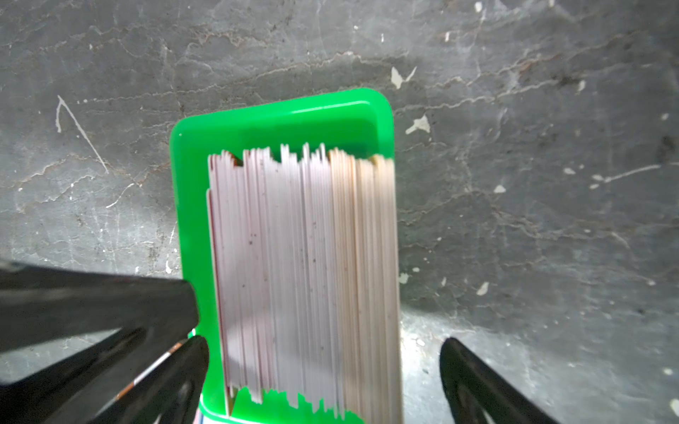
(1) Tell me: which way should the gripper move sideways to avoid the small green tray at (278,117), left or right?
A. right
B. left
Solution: A. right
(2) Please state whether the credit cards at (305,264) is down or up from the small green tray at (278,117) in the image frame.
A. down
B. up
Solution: A. down
